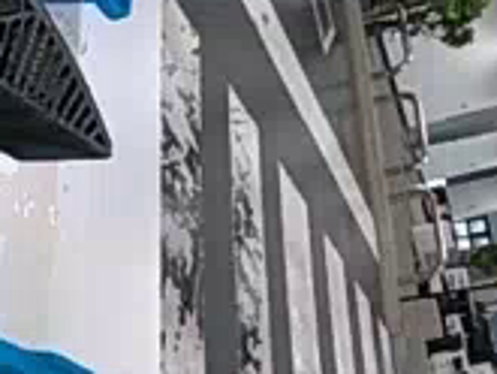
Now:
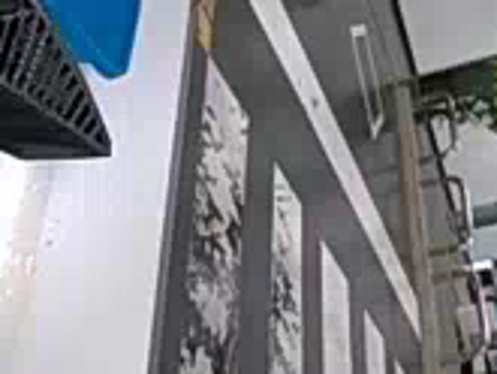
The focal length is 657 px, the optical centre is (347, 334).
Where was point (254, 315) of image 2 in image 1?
[218, 243]
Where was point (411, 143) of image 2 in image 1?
[362, 57]
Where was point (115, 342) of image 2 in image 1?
[131, 284]
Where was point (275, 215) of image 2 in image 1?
[232, 139]
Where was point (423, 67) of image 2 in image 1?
out of view
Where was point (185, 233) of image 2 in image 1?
hidden
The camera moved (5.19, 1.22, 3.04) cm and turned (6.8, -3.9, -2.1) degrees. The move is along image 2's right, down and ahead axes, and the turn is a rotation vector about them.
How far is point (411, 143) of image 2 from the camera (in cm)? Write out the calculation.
Same point in image 1: (362, 57)
Lens distortion: small
With the camera's turn undone = (362, 57) rotated by (-6.8, 3.9, 2.1) degrees = (414, 145)
Disparity in x = 414 - 411 = 3 px, too small to triangulate
Depth ~ 872.3 cm
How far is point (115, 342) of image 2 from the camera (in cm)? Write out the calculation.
Same point in image 1: (131, 284)
Lens distortion: small
With the camera's turn undone = (131, 284) rotated by (-6.8, 3.9, 2.1) degrees = (181, 355)
Disparity in x = 181 - 115 = 66 px
Pixels from centre = 181 - 347 = -166 px
Depth = (focal length * move right - pixels from centre * move ahead) / disparity = (657 * 5.19 - (-166) * 3.04) / 66 = (3409.83 - (-504.64)) / 66 = 3914.47 / 66 = 59.3 cm
